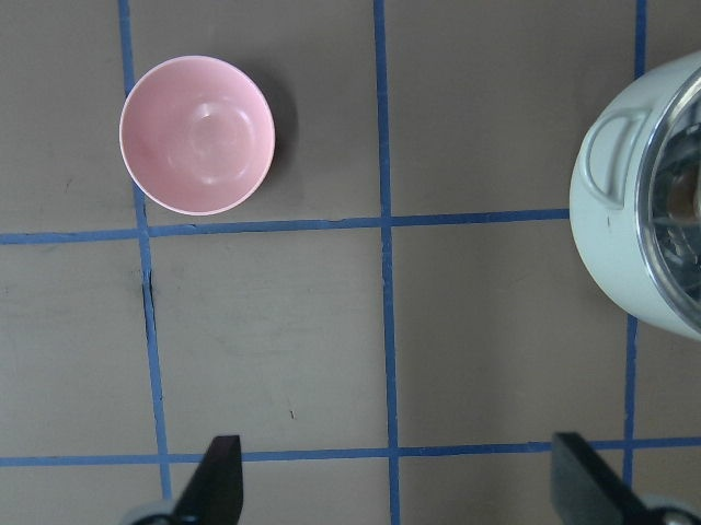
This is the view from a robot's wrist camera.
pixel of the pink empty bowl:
column 197, row 135
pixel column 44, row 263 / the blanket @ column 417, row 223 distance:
not found
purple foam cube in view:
no
